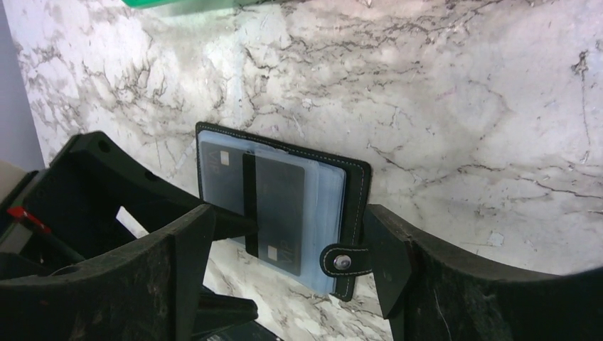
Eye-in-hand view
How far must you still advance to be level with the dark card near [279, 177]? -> 5.4 centimetres.
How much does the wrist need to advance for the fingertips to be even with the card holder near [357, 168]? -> 3.8 centimetres.
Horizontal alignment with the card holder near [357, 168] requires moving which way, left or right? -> Right.
